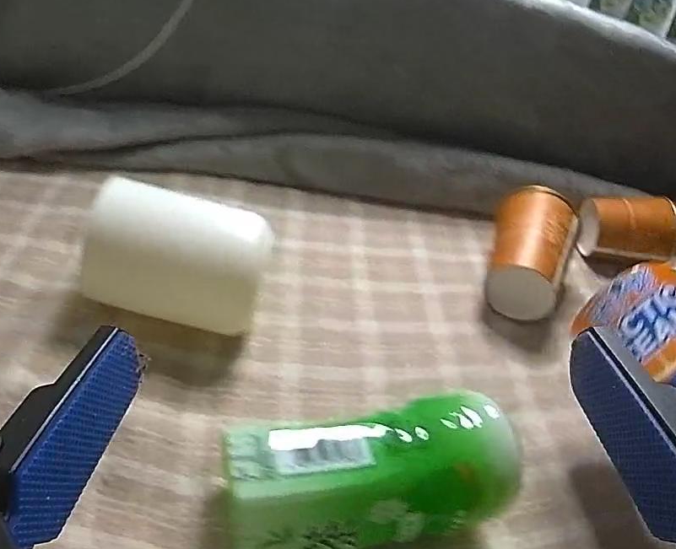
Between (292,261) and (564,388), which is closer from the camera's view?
(564,388)

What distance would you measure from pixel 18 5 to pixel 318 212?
0.316m

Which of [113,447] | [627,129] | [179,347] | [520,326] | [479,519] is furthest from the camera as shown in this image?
[627,129]

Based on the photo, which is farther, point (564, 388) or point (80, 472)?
point (564, 388)

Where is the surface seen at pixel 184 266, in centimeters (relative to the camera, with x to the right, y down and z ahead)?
(-7.8, -0.3, 25.7)

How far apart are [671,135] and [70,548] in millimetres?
606

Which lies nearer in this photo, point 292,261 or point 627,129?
point 292,261

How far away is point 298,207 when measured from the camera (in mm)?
414

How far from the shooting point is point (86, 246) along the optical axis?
0.810 feet

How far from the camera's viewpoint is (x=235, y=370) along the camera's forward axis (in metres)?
0.282

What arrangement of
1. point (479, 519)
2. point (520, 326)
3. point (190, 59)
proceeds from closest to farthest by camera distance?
point (479, 519) < point (520, 326) < point (190, 59)

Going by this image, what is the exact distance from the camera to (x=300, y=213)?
0.408m

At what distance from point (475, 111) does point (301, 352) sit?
27.3 cm

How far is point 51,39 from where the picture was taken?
0.360 metres

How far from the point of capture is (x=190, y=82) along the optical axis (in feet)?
1.322

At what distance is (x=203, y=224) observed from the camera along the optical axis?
26.4cm

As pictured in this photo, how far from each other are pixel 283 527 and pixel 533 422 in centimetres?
18.0

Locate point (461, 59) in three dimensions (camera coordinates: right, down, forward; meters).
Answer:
(0.105, -0.181, 0.406)

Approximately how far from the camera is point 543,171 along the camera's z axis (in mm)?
446

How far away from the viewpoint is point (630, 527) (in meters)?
0.234

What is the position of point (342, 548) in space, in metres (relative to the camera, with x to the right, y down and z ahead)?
(0.001, 0.109, 0.184)

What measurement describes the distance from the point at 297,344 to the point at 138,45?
0.899 ft

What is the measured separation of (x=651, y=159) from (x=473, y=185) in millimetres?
228
